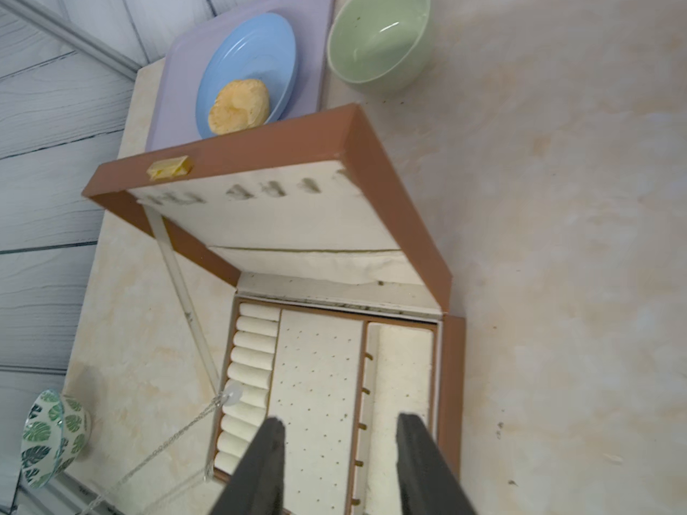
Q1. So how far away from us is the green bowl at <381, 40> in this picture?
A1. roughly 409 millimeters

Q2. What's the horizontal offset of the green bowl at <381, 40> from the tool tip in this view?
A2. 45 millimeters to the right

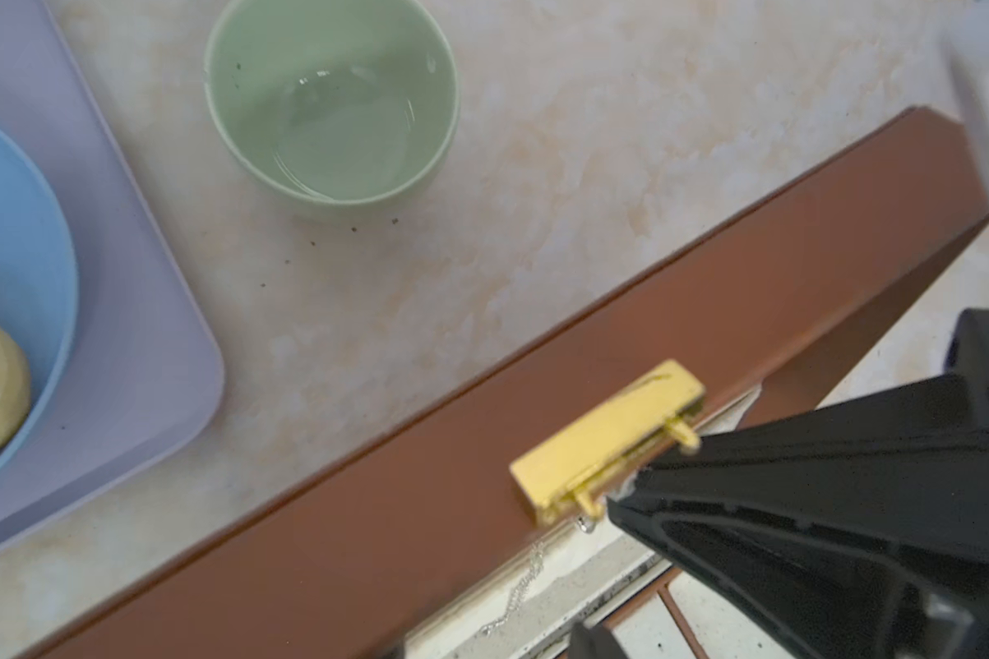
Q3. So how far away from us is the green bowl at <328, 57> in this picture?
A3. roughly 278 millimeters

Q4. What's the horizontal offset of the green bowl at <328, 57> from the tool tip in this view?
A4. 70 millimeters to the left

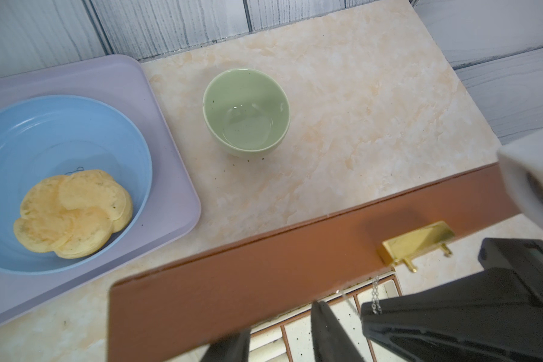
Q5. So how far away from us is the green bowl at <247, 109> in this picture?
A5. roughly 299 millimeters

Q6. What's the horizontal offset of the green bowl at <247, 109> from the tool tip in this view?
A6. 39 millimeters to the left

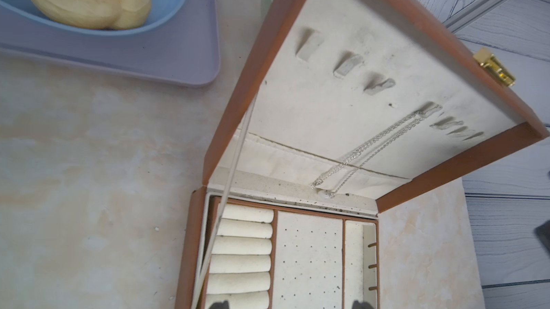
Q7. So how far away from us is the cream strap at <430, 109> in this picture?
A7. roughly 158 millimeters

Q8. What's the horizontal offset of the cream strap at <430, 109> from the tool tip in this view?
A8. 101 millimeters to the right

